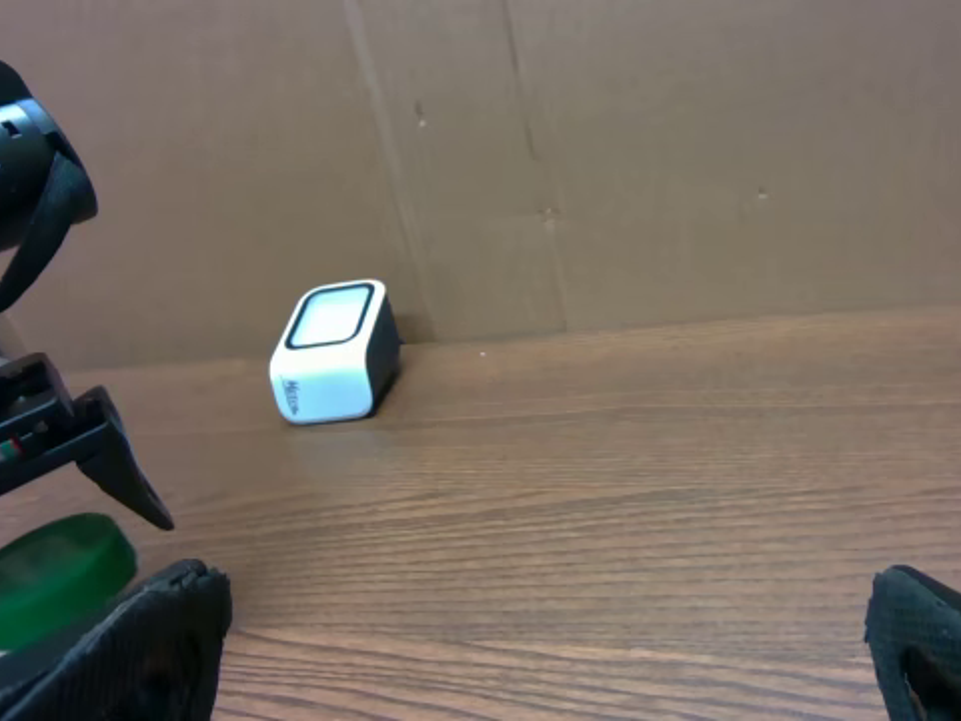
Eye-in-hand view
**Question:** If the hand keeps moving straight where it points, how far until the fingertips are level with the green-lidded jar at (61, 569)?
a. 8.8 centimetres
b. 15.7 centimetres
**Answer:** b.

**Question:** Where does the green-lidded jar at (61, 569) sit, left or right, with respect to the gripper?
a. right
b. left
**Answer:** b.

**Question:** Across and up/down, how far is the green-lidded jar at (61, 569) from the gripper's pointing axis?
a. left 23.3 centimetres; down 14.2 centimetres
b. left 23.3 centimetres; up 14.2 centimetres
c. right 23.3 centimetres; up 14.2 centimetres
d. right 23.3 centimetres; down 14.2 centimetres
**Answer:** a.

